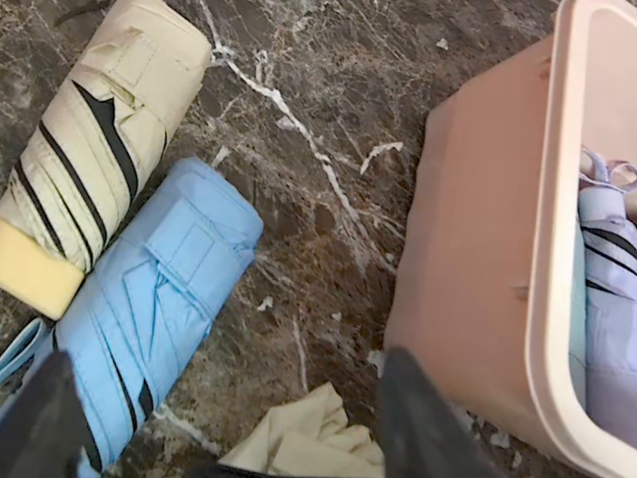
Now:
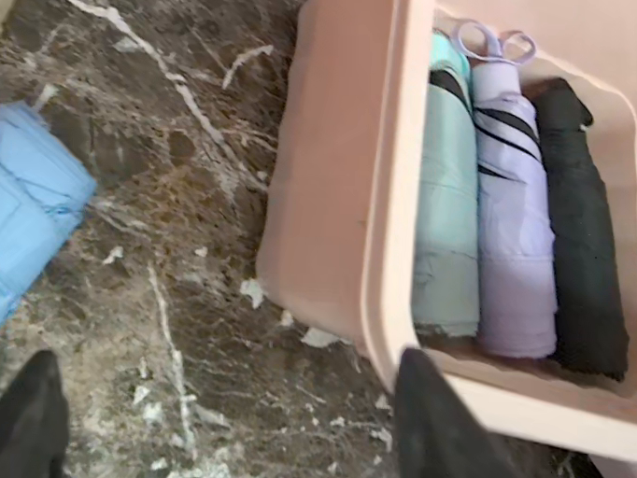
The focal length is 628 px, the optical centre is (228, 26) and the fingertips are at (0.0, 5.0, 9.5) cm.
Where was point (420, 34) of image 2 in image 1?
[572, 145]
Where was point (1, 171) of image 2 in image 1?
[197, 213]
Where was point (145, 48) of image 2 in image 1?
[300, 128]
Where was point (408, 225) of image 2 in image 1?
[565, 315]
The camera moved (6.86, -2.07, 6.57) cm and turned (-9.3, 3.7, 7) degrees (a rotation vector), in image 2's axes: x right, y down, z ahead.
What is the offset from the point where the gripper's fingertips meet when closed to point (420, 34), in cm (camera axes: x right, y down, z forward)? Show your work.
Same point in image 1: (572, 145)
Lens distortion: small
Corrected for the turn = (572, 145) rotated by (9.3, -3.7, -7) degrees = (523, 1)
Disparity in x = 523 - 420 = 103 px
Pixels from centre = 523 - 228 = 295 px
Depth = (focal length × move right - pixels from centre × move ahead) / disparity = (628 × 6.86 - 295 × 6.57) / 103 = (4308.08 - 1938.15) / 103 = 2369.93 / 103 = 23.0 cm
Right of the camera = (x - centre x) × depth / focal length = (420 - 228) × 23.0 / 628 = 7.0 cm
Down from the camera = (y - centre y) × depth / focal length = (34 - 26) × 23.0 / 628 = 0.3 cm
Offset = (right, down, depth) - fingertips = (7.0, 0.3, 23.0) - (0.0, 5.0, 9.5) = (7.0, -4.7, 13.5) cm
Between the fingers? no
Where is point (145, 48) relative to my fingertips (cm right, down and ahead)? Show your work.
Same point in image 1: (300, 128)
Lens distortion: small
Corrected for the turn = (300, 128) rotated by (9.3, -3.7, -7) degrees = (264, 18)
Disparity in x = 264 - 145 = 119 px
Pixels from centre = 264 - 228 = 36 px
Depth = (focal length × move right - pixels from centre × move ahead) / disparity = (628 × 6.86 - 36 × 6.57) / 119 = (4308.08 - 236.52) / 119 = 4071.56 / 119 = 34.2 cm
Right of the camera = (x - centre x) × depth / focal length = (145 - 228) × 34.2 / 628 = -4.5 cm
Down from the camera = (y - centre y) × depth / focal length = (48 - 26) × 34.2 / 628 = 1.2 cm
Offset = (right, down, depth) - fingertips = (-4.5, 1.2, 34.2) - (0.0, 5.0, 9.5) = (-4.5, -3.8, 24.7) cm
Between the fingers? no
